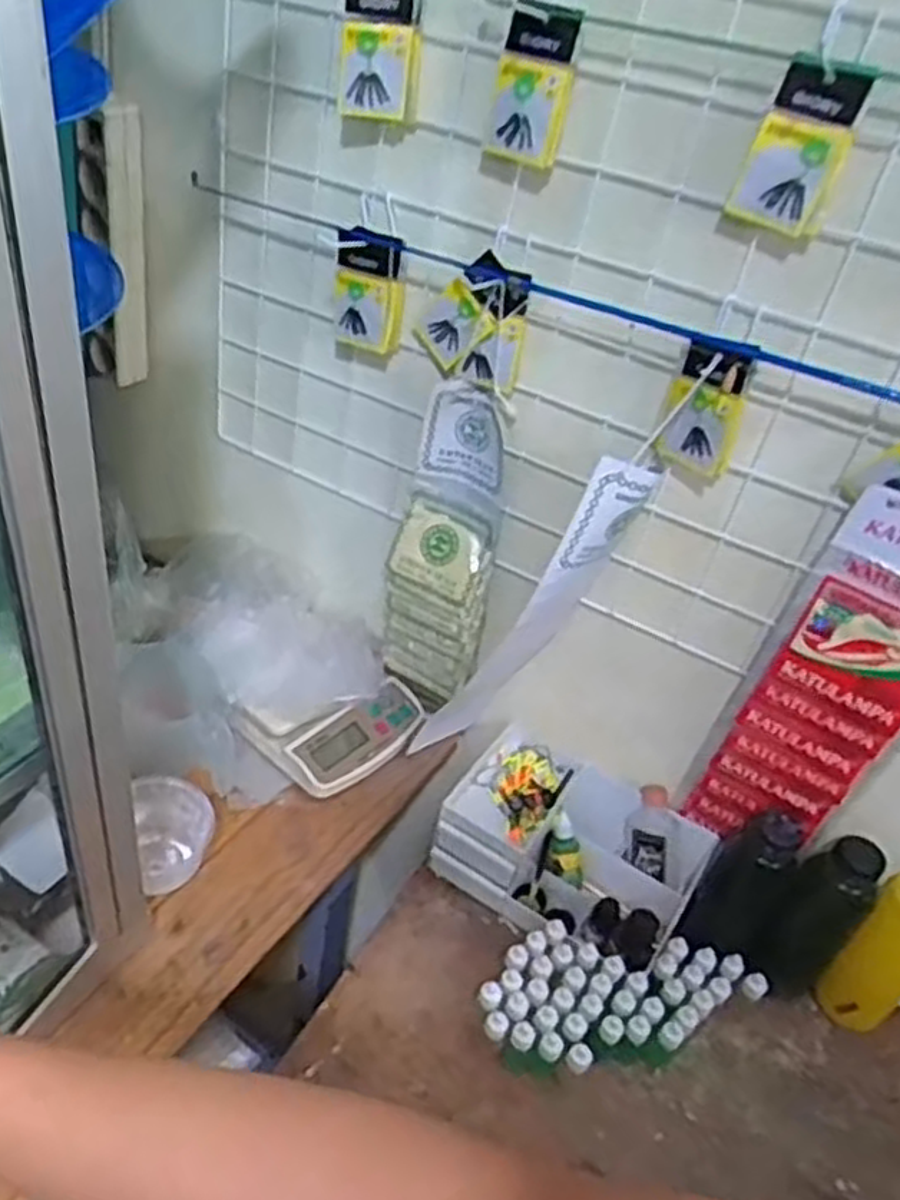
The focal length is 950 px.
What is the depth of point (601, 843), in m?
0.86
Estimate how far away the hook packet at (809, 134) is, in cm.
57.5
